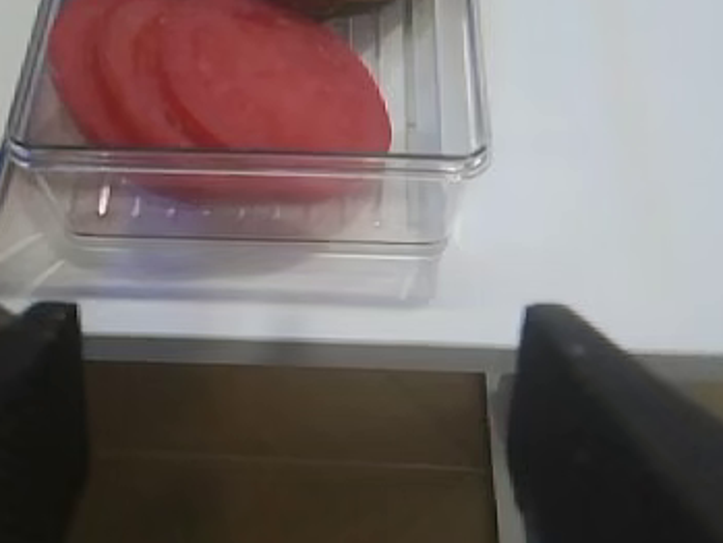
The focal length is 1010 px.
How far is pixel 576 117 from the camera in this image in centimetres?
34.8

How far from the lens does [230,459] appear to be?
45.23 inches

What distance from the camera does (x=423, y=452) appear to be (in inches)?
45.79

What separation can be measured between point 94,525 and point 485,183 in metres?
0.90

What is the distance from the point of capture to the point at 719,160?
0.34 meters

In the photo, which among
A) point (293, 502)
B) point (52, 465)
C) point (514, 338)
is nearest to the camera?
point (52, 465)

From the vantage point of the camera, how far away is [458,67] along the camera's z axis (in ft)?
1.04

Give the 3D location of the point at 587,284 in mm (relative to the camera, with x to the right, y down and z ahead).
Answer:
(68, 4, 314)

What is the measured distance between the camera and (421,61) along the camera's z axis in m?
0.35

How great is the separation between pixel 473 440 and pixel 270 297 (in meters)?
0.90

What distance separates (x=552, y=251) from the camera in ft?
1.05

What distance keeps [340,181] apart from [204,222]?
0.05 meters

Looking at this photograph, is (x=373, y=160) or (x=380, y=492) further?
(x=380, y=492)

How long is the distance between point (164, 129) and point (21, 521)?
0.632 ft

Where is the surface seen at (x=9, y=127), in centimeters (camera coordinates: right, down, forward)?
(-9.8, -4.0, 27.5)

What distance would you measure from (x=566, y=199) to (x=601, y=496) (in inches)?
9.50

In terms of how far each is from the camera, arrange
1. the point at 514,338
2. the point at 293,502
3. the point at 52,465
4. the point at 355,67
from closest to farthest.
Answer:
the point at 52,465
the point at 514,338
the point at 355,67
the point at 293,502

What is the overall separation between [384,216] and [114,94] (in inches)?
3.55

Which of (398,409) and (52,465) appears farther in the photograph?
(398,409)

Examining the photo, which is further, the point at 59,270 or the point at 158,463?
the point at 158,463

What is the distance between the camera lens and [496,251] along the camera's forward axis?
31.9cm

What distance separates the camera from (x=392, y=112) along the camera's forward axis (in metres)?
0.34

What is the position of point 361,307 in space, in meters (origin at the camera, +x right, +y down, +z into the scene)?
(0.000, 0.011, 0.306)
